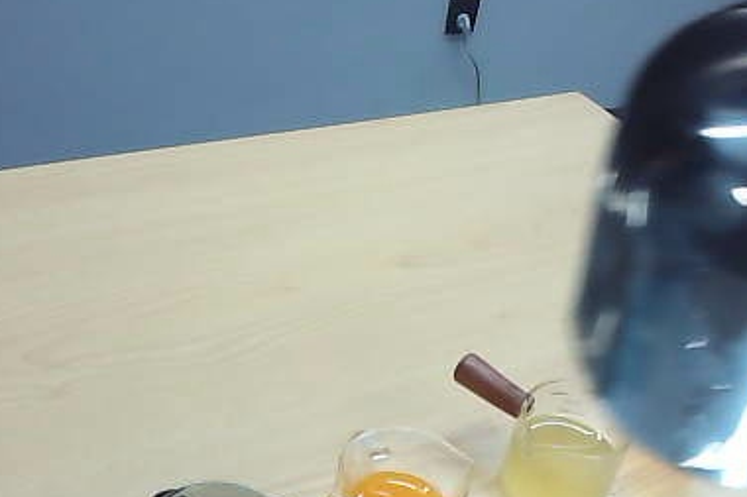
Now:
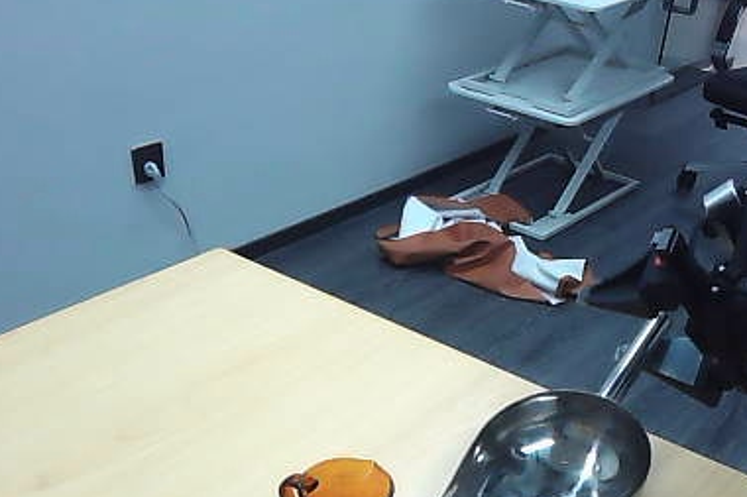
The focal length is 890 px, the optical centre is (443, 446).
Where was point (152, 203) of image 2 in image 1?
[454, 55]
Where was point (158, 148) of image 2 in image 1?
[475, 1]
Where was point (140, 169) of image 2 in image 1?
[453, 19]
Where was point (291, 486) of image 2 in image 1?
hidden
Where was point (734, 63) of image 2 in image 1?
out of view
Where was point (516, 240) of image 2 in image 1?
out of view
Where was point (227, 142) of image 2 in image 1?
[542, 10]
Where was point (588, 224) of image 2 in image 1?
out of view
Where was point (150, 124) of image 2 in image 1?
out of view
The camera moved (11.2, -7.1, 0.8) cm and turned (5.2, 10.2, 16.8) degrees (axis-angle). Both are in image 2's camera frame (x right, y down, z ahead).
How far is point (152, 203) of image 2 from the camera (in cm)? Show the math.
Match in image 1: (454, 55)
Lens distortion: small
Corrected for the turn = (454, 55) rotated by (-5.2, -10.2, -16.8) degrees = (197, 175)
Disparity in x = 197 - 152 = 45 px
Pixels from centre = 197 - 443 = -246 px
Depth = (focal length * move right - pixels from centre * move ahead) / disparity = (890 * 11.2 - (-246) * 0.8) / 45 = (9968 - (-196.8)) / 45 = 10164.8 / 45 = 225.9 cm
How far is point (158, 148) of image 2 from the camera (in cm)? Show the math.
Match in image 1: (475, 1)
Lens distortion: small
Corrected for the turn = (475, 1) rotated by (-5.2, -10.2, -16.8) degrees = (203, 121)
Disparity in x = 203 - 158 = 45 px
Pixels from centre = 203 - 443 = -240 px
Depth = (focal length * move right - pixels from centre * move ahead) / disparity = (890 * 11.2 - (-240) * 0.8) / 45 = (9968 - (-192)) / 45 = 10160 / 45 = 225.8 cm
